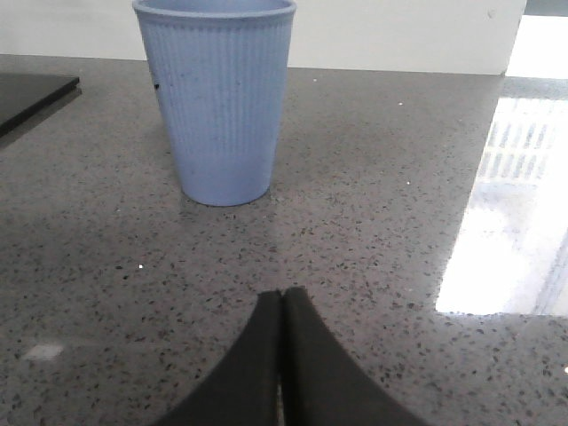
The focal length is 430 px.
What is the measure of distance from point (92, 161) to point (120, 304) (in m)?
0.148

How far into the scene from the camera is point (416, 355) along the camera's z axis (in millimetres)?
170

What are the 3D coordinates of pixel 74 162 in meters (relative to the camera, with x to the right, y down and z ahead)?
(-0.145, -0.028, 0.299)

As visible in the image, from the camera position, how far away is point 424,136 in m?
0.360

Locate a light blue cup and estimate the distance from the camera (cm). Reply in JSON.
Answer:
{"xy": [215, 98], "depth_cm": 21.1}

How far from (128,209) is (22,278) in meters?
0.066

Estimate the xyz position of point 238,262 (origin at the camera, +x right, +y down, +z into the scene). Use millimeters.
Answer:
(-24, 29, 214)

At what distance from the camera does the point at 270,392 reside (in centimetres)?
7.0

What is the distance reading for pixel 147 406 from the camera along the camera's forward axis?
149 millimetres

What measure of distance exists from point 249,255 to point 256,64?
0.093 meters

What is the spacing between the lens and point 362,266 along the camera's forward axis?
21.5 cm

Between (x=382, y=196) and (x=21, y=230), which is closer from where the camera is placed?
(x=21, y=230)

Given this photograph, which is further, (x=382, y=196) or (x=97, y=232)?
(x=382, y=196)

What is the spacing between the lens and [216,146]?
22.8 centimetres

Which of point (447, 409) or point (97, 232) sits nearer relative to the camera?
point (447, 409)

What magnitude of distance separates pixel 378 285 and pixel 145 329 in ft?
0.343

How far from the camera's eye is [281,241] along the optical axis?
229 mm

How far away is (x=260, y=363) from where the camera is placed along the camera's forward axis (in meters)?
0.079
